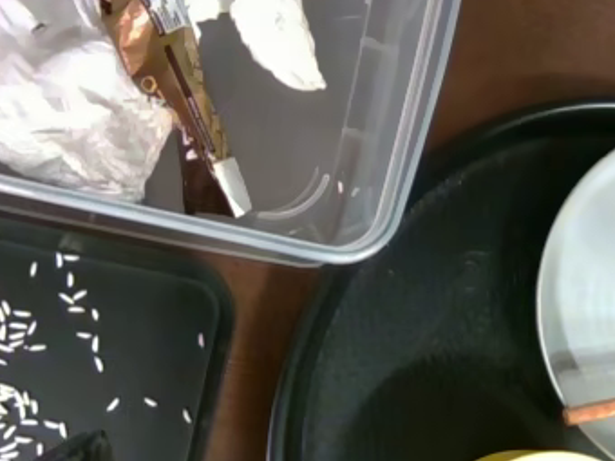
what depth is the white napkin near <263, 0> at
Approximately 10.7 inches.
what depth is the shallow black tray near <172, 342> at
Approximately 11.1 inches.
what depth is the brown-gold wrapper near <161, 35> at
Approximately 10.0 inches.
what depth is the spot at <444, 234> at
Approximately 11.5 inches.
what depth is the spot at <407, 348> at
Approximately 11.3 inches.
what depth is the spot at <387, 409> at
Approximately 11.2 inches.
